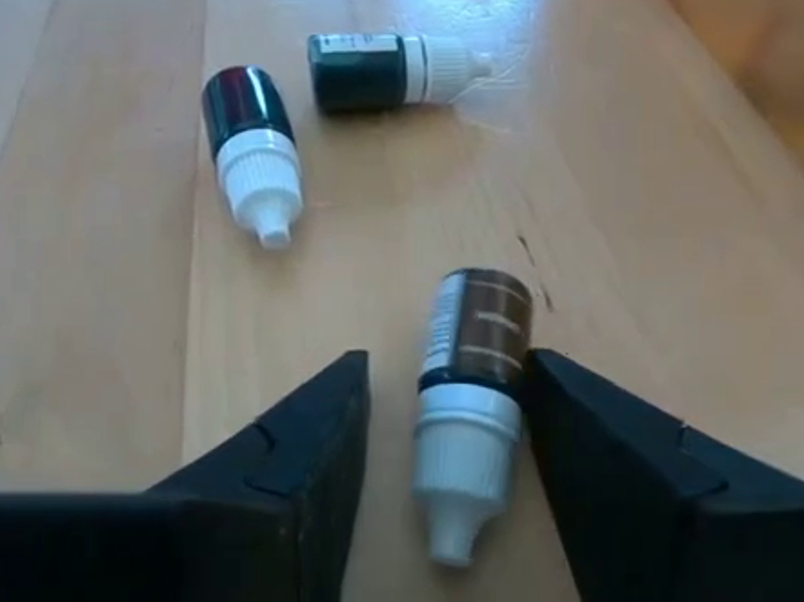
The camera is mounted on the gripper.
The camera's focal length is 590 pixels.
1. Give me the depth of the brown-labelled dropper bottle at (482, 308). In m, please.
The brown-labelled dropper bottle at (482, 308) sits about 0.095 m away.
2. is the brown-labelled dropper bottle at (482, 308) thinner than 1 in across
Yes.
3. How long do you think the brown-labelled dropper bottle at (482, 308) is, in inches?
It's about 1.8 in long.
